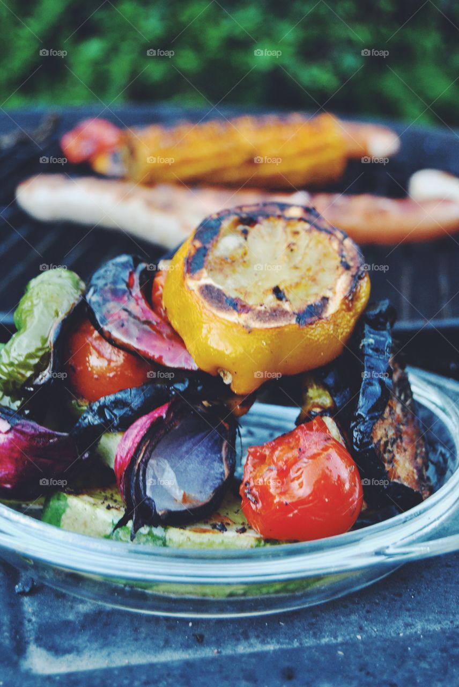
3D dist the blackened vegetable piece seen at <387, 419> to the cherry tomato seen at <301, 485>: 1.8 in
the cherry tomato seen at <301, 485> depth: 12.5 in
depth of the blackened vegetable piece seen at <387, 419>: 13.6 in
the grilled vegetable seen at <188, 536> distance to camera: 12.7 in
the spot at <59, 556> z distance from camera: 12.1 in
distance from camera to the spot at <201, 290>: 13.3 in
